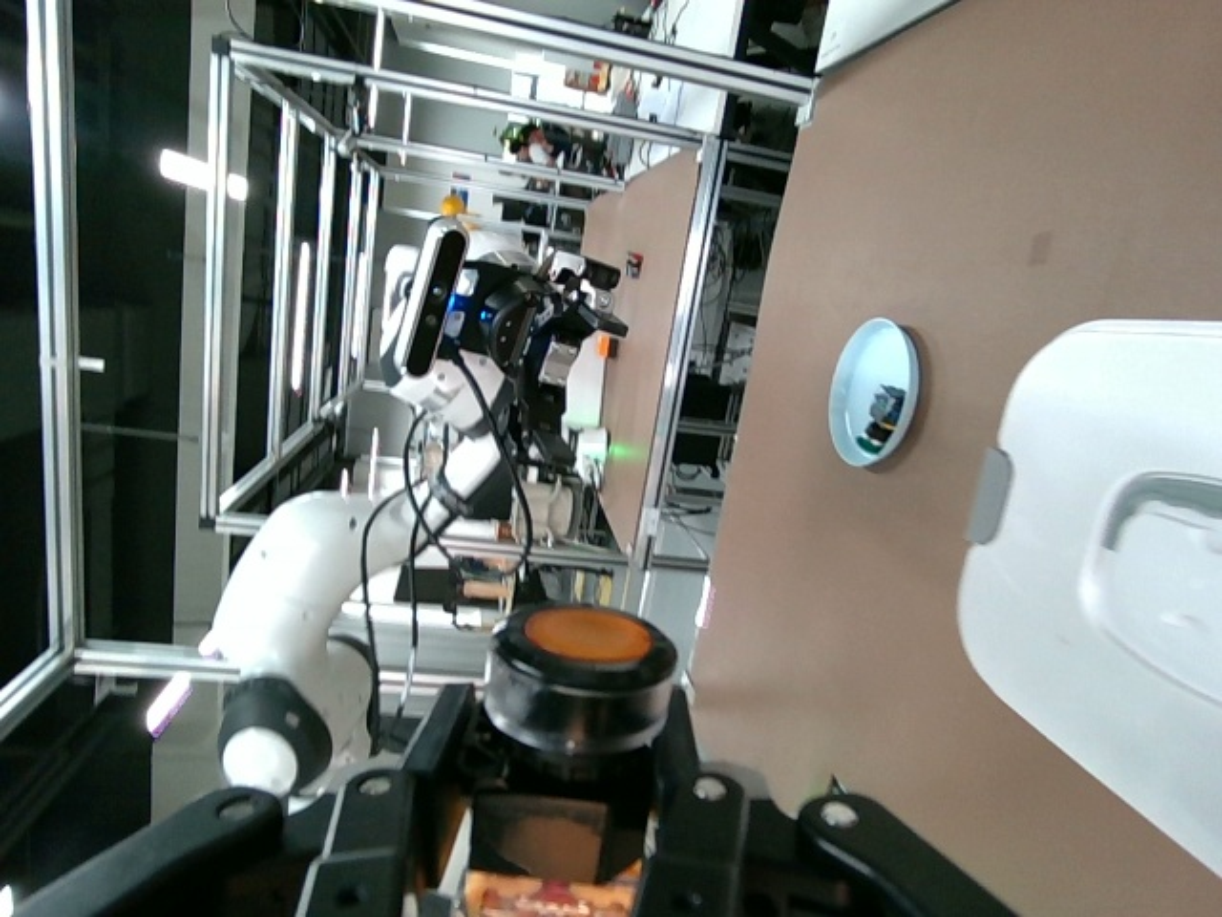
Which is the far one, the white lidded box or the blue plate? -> the blue plate
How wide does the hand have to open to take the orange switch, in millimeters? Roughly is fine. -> 35 mm
